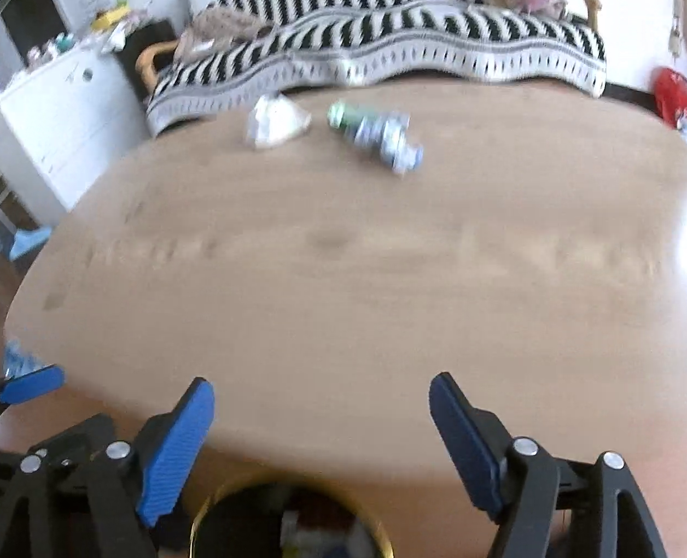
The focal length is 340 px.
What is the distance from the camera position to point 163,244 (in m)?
0.34

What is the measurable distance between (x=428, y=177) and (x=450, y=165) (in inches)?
1.24

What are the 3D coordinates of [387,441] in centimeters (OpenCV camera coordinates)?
(2.6, 9.0, 17.1)

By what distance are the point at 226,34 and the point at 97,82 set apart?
718 mm

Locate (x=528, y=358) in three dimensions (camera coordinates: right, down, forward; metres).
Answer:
(0.116, 0.048, 0.182)

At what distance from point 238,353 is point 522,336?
0.20 metres

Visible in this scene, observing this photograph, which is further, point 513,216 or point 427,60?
point 427,60

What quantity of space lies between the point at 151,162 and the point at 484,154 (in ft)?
1.80

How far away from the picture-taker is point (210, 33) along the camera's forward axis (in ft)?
3.60

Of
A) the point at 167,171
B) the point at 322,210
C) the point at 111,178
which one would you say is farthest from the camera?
the point at 111,178

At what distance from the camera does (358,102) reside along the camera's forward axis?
458 mm

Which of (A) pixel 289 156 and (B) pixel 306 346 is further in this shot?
(A) pixel 289 156

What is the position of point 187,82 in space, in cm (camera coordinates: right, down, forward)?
(-53.9, -71.3, 95.2)

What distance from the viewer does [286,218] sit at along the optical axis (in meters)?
0.31

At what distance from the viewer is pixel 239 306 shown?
0.840ft

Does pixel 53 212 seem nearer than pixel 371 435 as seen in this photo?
No

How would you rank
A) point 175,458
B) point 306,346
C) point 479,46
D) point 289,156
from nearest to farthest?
point 175,458, point 306,346, point 289,156, point 479,46

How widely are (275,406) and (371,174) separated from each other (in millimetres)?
239

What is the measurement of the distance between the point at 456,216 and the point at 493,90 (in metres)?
0.32

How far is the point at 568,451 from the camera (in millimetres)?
140

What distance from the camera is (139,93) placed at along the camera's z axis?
140.0cm

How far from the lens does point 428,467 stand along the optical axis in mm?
158

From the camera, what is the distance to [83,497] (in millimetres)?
48
